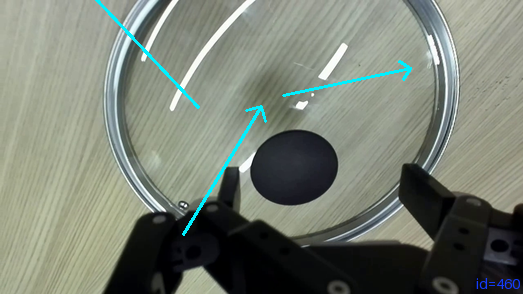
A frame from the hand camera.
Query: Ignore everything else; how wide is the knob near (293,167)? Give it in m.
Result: 0.06
